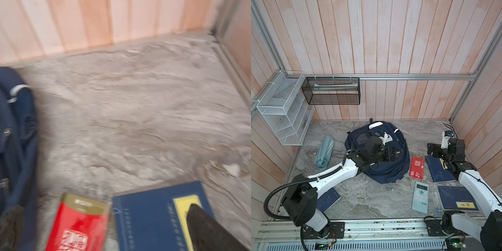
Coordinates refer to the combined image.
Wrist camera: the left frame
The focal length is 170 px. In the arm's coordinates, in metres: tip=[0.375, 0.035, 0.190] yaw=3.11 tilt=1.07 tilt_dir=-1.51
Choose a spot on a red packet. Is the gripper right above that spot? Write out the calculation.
Red packet: at (76, 230)
Going straight down, the gripper lands at: (123, 228)
Gap right in the picture ≈ -0.067 m
Gap up in the picture ≈ 0.000 m
Picture right, in the arm's axes = (cos(yaw), sin(yaw)) = (cos(3.11), sin(3.11)) = (-1.000, 0.032)
Picture up, in the arm's axes = (-sin(yaw), cos(yaw)) = (-0.032, -1.000)
Move = gap right × picture right + gap up × picture up = -0.067 × (-1.000, 0.032) + 0.000 × (-0.032, -1.000) = (0.067, -0.002) m
Goal = tip + move = (0.375, 0.035) + (0.067, -0.002) = (0.442, 0.033) m
Distance to move = √(0.067² + (-0.002)²) = 0.067 m
Lined up (within 0.02 m)? 0.067 ≥ 0.02, so no
